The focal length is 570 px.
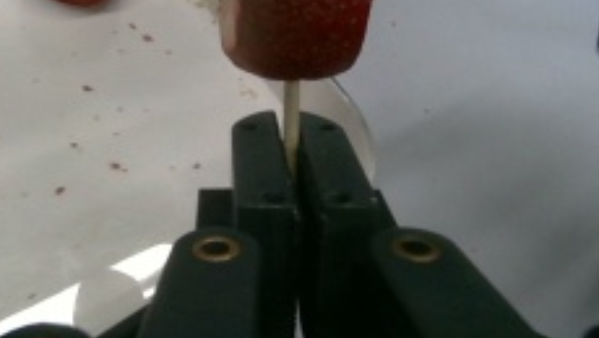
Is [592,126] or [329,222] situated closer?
[329,222]

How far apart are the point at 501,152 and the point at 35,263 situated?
17.1 cm

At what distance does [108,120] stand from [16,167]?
0.093 feet

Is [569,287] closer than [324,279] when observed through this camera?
No

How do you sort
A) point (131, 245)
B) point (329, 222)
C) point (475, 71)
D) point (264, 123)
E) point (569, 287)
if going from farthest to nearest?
point (475, 71) > point (569, 287) > point (131, 245) > point (264, 123) > point (329, 222)

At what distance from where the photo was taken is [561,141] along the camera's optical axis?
0.806ft

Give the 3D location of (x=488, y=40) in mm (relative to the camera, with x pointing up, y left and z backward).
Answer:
(59, -85, -268)

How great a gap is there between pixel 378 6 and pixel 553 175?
0.096 metres

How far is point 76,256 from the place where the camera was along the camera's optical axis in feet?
0.420

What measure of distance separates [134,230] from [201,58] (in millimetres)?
66

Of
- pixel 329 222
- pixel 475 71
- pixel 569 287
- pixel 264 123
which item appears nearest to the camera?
pixel 329 222

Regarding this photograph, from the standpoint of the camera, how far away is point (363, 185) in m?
0.080

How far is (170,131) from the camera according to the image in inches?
6.22

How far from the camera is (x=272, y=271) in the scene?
3.09 inches

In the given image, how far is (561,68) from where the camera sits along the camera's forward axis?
0.280 meters

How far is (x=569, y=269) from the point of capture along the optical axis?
0.671ft

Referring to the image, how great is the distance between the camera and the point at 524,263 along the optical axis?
0.644 feet

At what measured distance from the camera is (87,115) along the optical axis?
148mm

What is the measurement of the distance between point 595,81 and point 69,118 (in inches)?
9.75

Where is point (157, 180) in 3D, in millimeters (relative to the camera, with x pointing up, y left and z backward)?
(-3, 38, -148)

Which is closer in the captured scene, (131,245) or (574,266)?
(131,245)

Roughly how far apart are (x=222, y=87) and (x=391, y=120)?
65 mm

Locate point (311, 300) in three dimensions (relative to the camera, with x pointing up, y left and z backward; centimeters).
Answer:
(-1.8, -0.1, -8.0)
